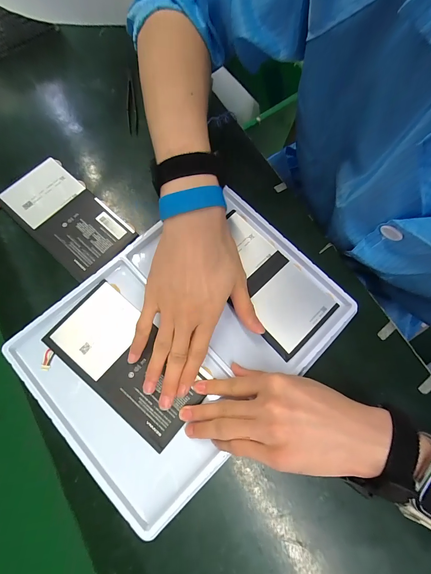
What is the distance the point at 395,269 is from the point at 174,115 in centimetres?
26.7

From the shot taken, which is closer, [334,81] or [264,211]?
[334,81]

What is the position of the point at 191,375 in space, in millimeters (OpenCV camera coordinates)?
(-25, 92, 277)

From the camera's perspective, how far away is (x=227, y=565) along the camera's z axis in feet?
0.802

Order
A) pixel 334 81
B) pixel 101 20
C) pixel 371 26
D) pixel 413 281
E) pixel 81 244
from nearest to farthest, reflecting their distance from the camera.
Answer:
pixel 371 26 → pixel 334 81 → pixel 413 281 → pixel 81 244 → pixel 101 20

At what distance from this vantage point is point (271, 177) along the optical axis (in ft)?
1.317

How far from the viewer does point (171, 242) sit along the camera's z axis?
23.4cm

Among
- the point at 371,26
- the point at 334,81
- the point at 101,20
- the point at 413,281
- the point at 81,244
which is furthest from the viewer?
the point at 101,20

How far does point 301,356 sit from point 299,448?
0.105 meters

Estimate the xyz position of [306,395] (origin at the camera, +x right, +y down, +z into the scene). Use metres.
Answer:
(0.077, 0.091, 0.226)

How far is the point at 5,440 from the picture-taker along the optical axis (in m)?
0.279

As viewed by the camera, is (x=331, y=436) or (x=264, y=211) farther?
(x=264, y=211)

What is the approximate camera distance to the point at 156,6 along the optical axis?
24.3cm

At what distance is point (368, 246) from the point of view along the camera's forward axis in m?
0.288

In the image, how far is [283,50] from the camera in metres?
0.243

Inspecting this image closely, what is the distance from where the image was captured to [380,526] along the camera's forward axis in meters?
0.258

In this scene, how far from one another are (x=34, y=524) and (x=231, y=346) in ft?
0.857

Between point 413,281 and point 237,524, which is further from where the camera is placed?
point 413,281

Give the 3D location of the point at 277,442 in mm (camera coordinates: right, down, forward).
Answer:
(49, 124, 213)

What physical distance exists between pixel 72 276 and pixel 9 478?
0.217 metres

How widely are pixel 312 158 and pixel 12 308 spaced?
385 millimetres

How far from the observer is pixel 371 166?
0.260 m

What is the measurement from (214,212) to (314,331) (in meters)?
0.178
